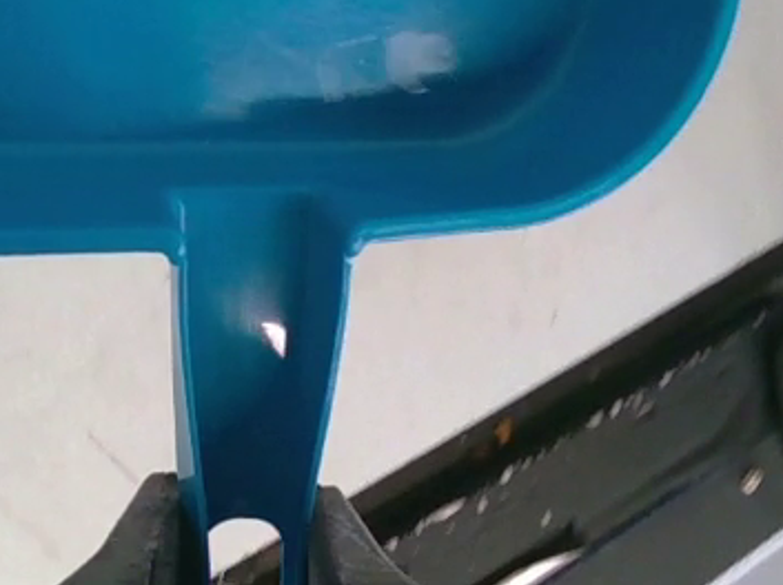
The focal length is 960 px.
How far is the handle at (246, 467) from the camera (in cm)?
12.3
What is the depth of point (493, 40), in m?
0.13
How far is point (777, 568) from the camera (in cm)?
51.4
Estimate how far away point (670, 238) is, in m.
0.44
